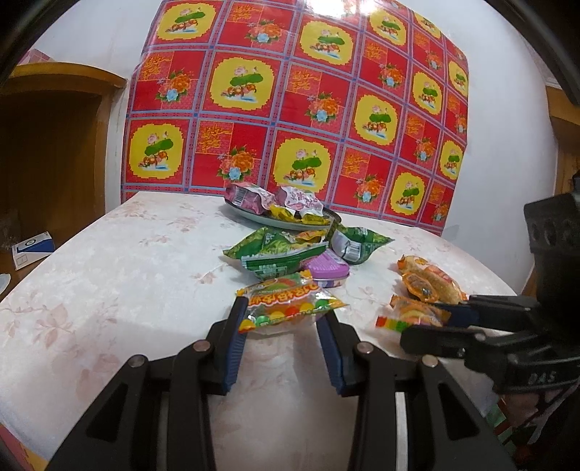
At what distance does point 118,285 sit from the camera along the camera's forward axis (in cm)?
12.1

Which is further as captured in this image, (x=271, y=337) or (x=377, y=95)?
(x=377, y=95)

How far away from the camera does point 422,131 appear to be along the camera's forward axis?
421mm

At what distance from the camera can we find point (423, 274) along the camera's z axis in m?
0.197

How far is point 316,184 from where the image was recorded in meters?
0.445

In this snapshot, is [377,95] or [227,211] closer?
[227,211]

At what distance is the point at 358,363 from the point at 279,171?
40.0 centimetres

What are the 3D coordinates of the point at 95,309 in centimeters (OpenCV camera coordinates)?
(-11.2, 3.8, 9.5)

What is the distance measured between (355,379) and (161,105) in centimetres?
47.5

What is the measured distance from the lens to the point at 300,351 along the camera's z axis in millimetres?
110

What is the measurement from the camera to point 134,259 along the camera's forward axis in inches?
6.10

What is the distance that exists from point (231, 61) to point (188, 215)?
310 millimetres

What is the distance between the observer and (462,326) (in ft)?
0.375

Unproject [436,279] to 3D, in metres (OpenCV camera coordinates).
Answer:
(0.160, 0.033, 0.185)

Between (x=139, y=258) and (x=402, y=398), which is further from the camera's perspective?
(x=139, y=258)

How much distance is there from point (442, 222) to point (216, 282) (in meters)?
0.706

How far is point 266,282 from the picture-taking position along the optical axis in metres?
0.126

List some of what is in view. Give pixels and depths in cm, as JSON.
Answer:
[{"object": "white floral table", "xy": [109, 275], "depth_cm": 12.7}, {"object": "bright candy packet", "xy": [286, 303], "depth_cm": 10.3}]
